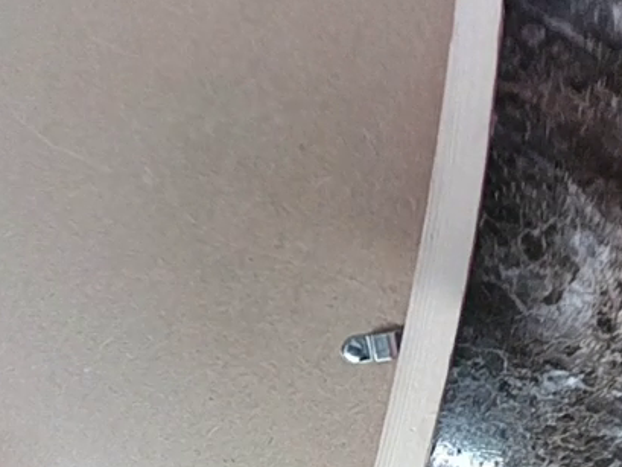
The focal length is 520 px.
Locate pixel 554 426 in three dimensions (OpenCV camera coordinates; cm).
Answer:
(9.6, 7.6, 18.0)

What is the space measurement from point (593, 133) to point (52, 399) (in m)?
0.245

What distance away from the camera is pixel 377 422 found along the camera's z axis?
15.7 centimetres

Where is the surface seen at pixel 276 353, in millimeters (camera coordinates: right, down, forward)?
(-12, 40, 170)

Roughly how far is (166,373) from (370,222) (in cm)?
9.4

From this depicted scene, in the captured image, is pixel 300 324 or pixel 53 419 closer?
pixel 300 324

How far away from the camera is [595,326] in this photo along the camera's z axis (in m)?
0.172

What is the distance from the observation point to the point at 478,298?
0.613 feet

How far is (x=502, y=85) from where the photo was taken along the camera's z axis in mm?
175

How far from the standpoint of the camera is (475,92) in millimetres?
148

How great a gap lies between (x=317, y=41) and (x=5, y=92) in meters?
0.163

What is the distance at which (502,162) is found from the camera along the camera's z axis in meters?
0.178

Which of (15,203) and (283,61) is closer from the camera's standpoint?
(283,61)

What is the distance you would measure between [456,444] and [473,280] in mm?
69

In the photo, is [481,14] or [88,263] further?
[88,263]

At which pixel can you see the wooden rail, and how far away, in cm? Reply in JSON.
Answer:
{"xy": [456, 183], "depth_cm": 14.9}

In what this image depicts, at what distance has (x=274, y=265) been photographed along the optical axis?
172 mm

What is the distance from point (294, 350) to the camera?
0.552ft

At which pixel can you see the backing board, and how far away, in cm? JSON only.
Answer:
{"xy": [145, 183], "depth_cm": 19.1}
